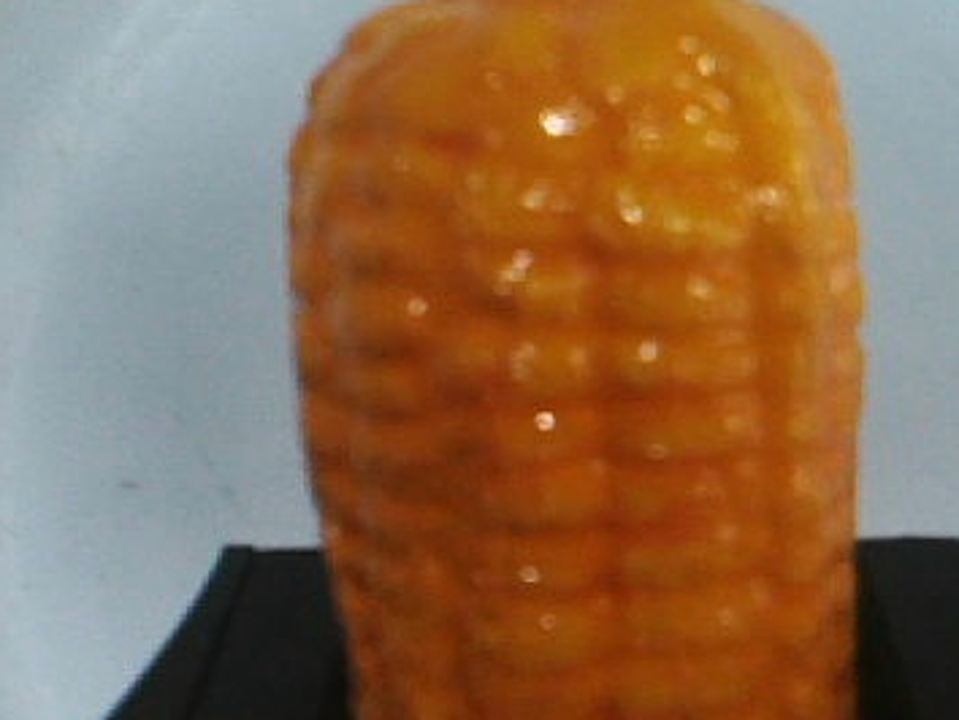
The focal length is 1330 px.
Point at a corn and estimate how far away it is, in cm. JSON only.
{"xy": [578, 231], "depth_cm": 8.3}
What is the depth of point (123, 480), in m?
0.175
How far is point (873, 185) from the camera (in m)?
0.169
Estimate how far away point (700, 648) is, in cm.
8.7
